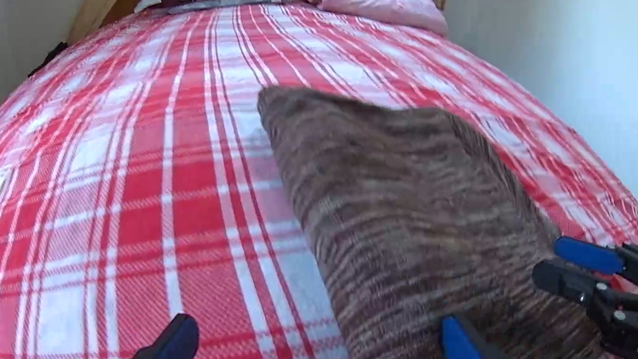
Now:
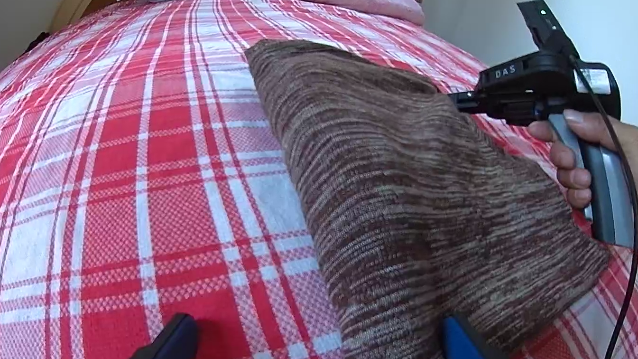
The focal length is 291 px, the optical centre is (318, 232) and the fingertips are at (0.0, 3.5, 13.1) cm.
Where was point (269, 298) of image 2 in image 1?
out of view
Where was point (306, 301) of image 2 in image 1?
out of view
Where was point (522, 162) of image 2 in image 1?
[545, 223]
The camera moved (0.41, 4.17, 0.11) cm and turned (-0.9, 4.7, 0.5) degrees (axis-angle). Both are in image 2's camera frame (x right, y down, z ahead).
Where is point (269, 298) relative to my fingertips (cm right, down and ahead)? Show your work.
In image 1: out of view, so can't triangulate
Depth by eye ≈ 11.8 cm
Right of the camera = (x - centre x) × depth / focal length = (269 - 318) × 11.8 / 291 = -2.0 cm
Down from the camera = (y - centre y) × depth / focal length = (298 - 232) × 11.8 / 291 = 2.7 cm
Offset = (right, down, depth) - fingertips = (-2.0, 2.7, 11.8) - (0.0, 3.5, 13.1) = (-2.0, -0.8, -1.3) cm
Between the fingers? maybe
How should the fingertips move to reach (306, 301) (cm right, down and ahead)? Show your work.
In image 1: out of view, so can't triangulate
Depth by eye ≈ 12.0 cm
Right of the camera = (x - centre x) × depth / focal length = (306 - 318) × 12.0 / 291 = -0.5 cm
Down from the camera = (y - centre y) × depth / focal length = (301 - 232) × 12.0 / 291 = 2.8 cm
Offset = (right, down, depth) - fingertips = (-0.5, 2.8, 12.0) - (0.0, 3.5, 13.1) = (-0.5, -0.7, -1.1) cm
Between the fingers? yes
